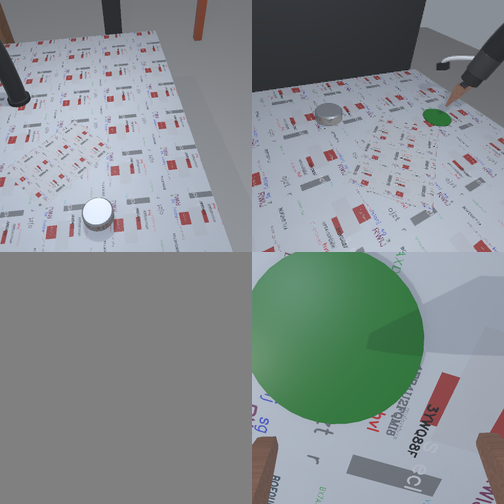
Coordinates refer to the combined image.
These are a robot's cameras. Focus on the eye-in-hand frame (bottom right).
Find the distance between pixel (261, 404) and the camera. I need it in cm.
Approximately 17.8 cm.
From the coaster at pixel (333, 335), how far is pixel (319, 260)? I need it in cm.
Approximately 4.0 cm.
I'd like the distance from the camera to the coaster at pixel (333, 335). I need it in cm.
Approximately 15.8 cm.
